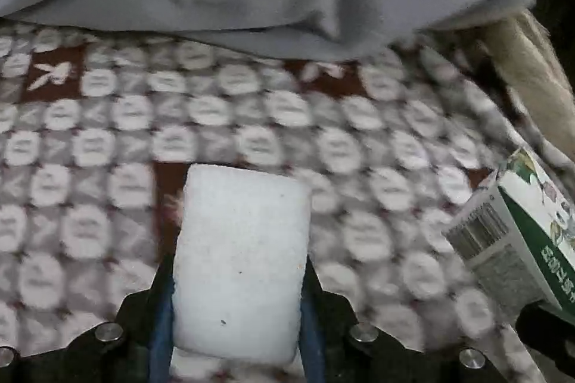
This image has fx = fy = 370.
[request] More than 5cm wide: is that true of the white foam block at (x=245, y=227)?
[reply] No
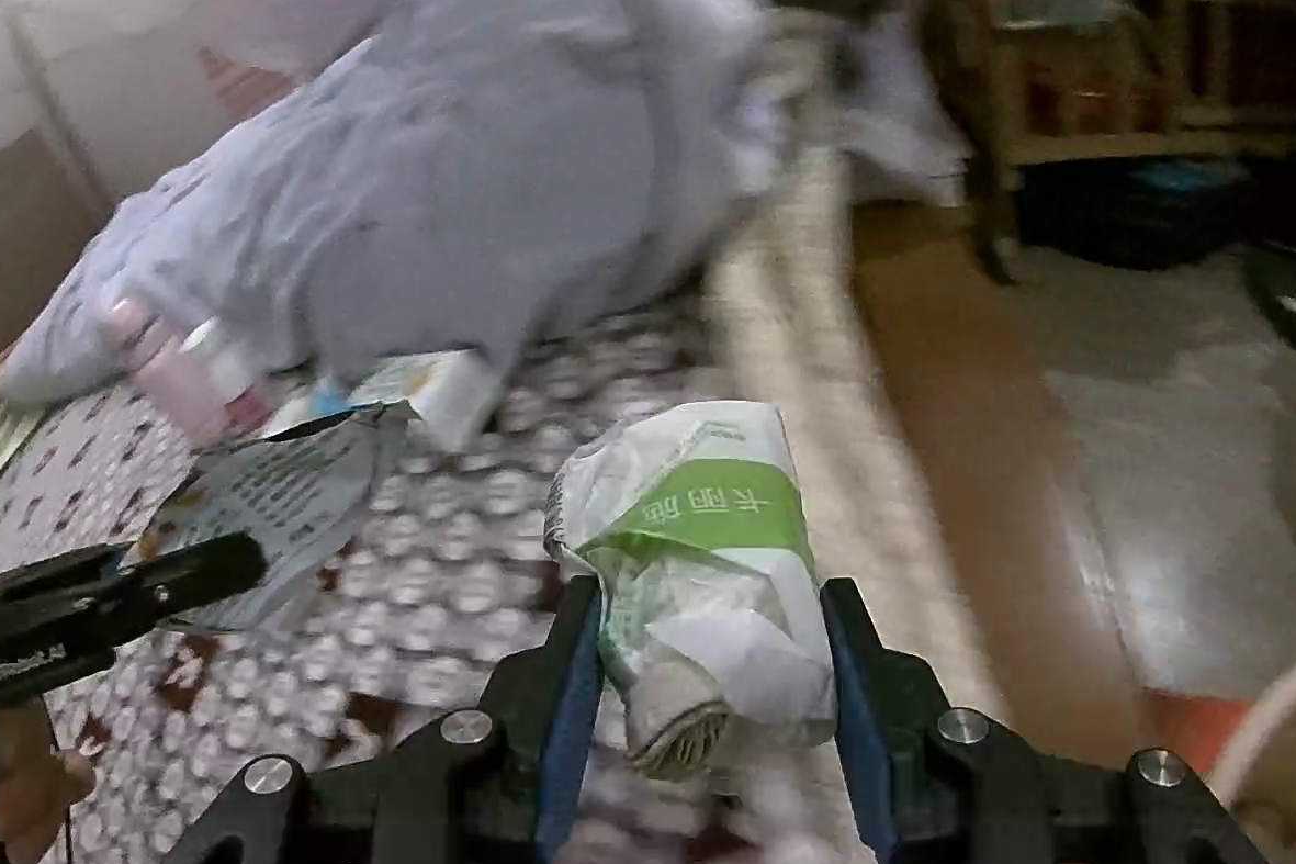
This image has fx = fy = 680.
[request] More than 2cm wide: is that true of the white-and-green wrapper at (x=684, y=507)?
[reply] Yes
